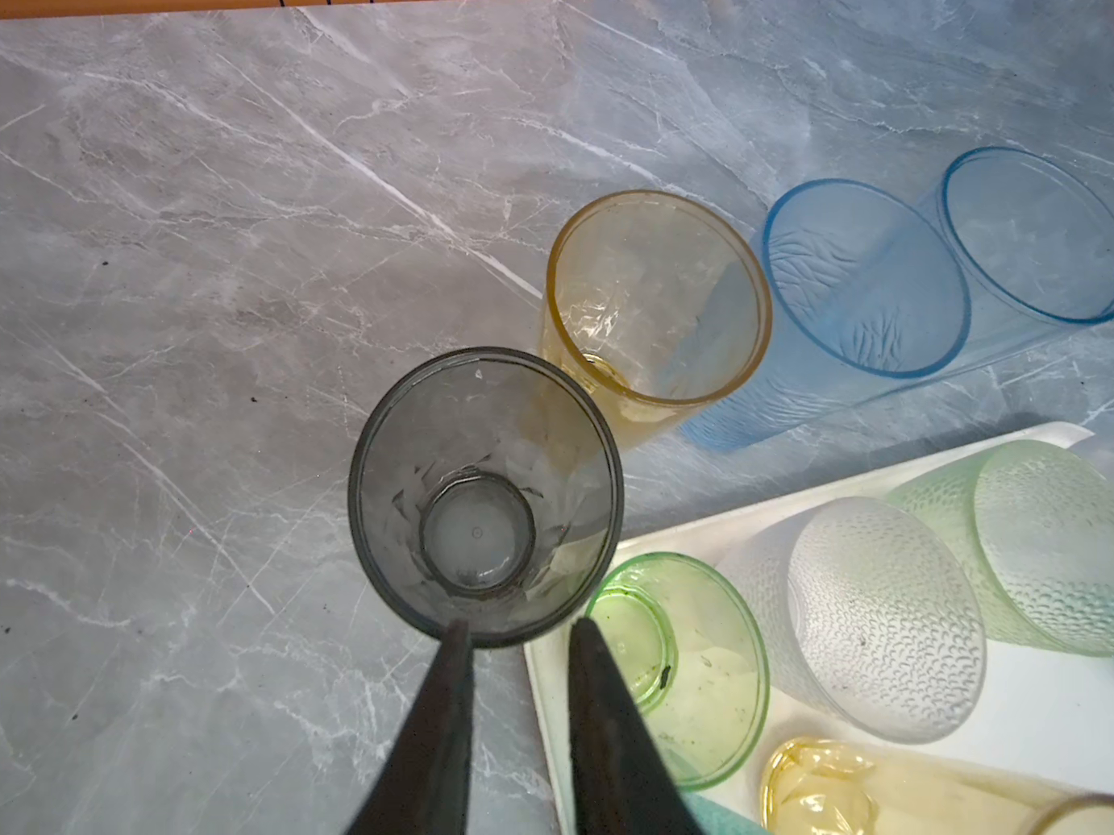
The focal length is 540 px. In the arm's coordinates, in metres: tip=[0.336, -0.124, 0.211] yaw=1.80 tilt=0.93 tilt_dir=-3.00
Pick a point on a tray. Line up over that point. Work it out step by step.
Tray: at (1061, 725)
Spot straight below the gripper: (493, 645)
Error right in the image ≈ 0.306 m
Error up in the image ≈ -0.042 m
Image right, in the arm's axes = (cos(yaw), sin(yaw)) = (cos(1.80), sin(1.80)) = (-0.227, 0.974)
Image up, in the arm's axes = (-sin(yaw), cos(yaw)) = (-0.974, -0.227)
Move = error right × image right + error up × image up = 0.306 × (-0.227, 0.974) + (-0.042) × (-0.974, -0.227) = (-0.029, 0.308) m
Target = tip + move = (0.336, -0.124) + (-0.029, 0.308) = (0.307, 0.184) m
Length of the move = √((-0.029)² + 0.308²) = 0.309 m
Lined up to begin with (within 0.02 m)? 0.309 ≥ 0.02, so no
